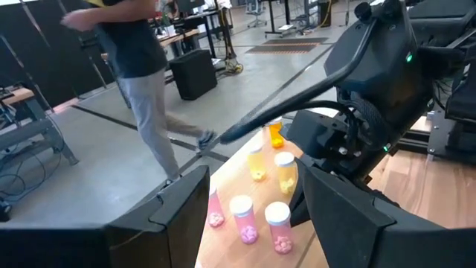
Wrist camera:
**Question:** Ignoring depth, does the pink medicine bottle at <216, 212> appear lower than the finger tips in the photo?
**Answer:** Yes

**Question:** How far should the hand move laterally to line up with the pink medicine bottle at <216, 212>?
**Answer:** Left 4.2 cm

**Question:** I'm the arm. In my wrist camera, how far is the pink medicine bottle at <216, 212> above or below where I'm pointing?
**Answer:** Down 15.1 cm

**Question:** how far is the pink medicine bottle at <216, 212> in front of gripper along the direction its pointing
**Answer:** 17.1 cm

